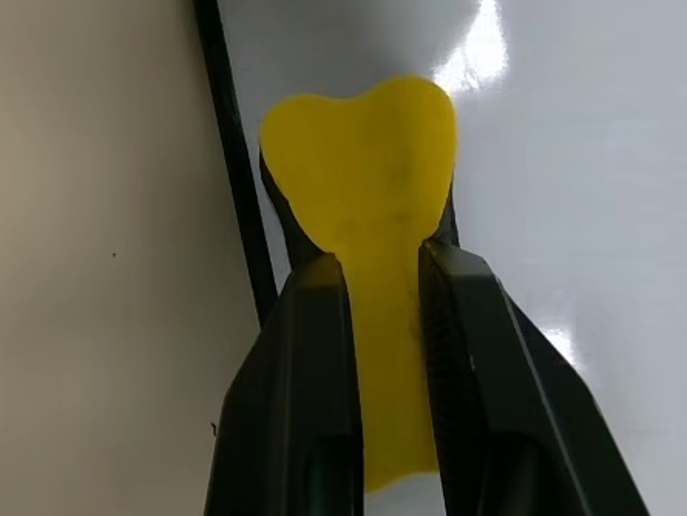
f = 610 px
The image puts the spot at (630, 353) at a depth of 12.6 cm.
Out of the spot at (255, 417) and the spot at (337, 33), closest to the camera is the spot at (255, 417).
In the real scene, the spot at (630, 353) and the spot at (564, 2) are separated by 7.1 cm, point to point.
The camera depth at the spot at (218, 104) is 11.8 cm.
The distance from the spot at (397, 237) to the spot at (255, 417) is 4.5 cm.
In camera coordinates, the spot at (397, 237) has a depth of 10.1 cm.
distance from the spot at (337, 33) to the spot at (218, 104) is roughly 2.7 cm
